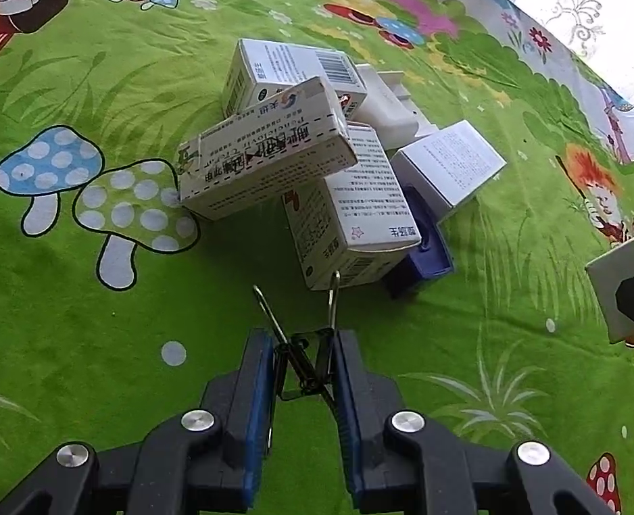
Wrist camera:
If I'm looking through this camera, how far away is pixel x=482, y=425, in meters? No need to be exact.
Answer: Along the camera's viewing axis, pixel x=482, y=425 is 0.19 meters out.
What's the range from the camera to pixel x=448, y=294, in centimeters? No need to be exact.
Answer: Seen from the camera, pixel x=448, y=294 lies at a depth of 22 centimeters.
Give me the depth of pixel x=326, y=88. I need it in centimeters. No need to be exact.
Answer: The camera is separated from pixel x=326, y=88 by 15 centimeters.
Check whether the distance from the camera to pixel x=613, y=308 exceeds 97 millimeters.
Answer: Yes.
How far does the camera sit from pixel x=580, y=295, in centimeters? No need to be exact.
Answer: Seen from the camera, pixel x=580, y=295 lies at a depth of 28 centimeters.
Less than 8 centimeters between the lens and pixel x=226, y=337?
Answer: No.
